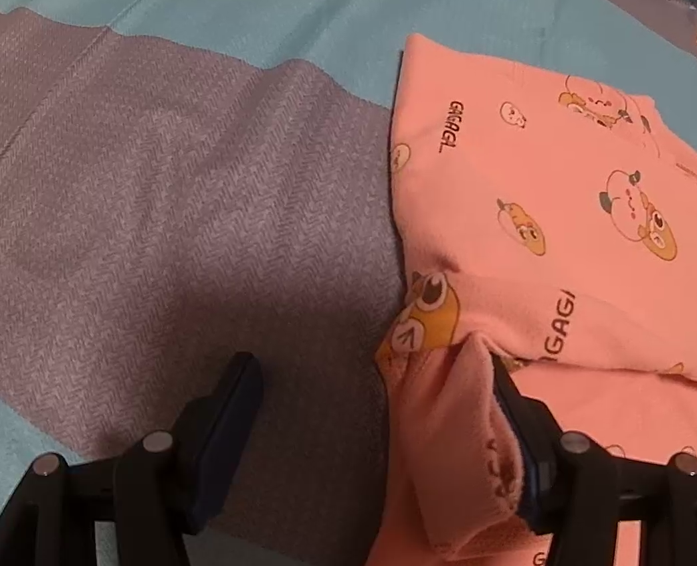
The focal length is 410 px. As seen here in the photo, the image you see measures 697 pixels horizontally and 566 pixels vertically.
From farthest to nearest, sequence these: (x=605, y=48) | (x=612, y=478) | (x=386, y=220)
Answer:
1. (x=605, y=48)
2. (x=386, y=220)
3. (x=612, y=478)

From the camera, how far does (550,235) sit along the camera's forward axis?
143 mm

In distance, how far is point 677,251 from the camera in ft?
0.50

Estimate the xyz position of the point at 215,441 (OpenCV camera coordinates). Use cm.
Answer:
(-2.9, 3.4, 8.0)

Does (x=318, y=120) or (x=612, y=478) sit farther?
(x=318, y=120)

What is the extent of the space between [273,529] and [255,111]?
0.14 metres

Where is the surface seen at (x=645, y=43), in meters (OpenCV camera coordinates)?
(0.241, -0.192, 0.225)

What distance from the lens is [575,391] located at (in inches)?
4.85

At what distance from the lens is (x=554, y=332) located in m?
0.11

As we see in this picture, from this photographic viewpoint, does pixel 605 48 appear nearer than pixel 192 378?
No

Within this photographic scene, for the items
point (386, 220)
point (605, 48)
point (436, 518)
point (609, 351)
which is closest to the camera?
point (436, 518)

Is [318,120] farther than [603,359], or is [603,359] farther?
[318,120]

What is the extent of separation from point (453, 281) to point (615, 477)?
6.7cm

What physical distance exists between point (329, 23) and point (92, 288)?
153mm

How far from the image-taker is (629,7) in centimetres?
24.7

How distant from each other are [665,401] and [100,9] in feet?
1.11

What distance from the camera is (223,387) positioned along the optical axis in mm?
97

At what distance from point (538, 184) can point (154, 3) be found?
0.21m

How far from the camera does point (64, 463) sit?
0.07 m

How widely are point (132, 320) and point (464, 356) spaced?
0.10 metres

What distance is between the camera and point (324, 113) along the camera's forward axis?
14.9 cm

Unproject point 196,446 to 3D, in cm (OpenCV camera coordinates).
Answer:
(-3.2, 3.4, 7.6)

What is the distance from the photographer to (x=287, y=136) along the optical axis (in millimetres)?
143
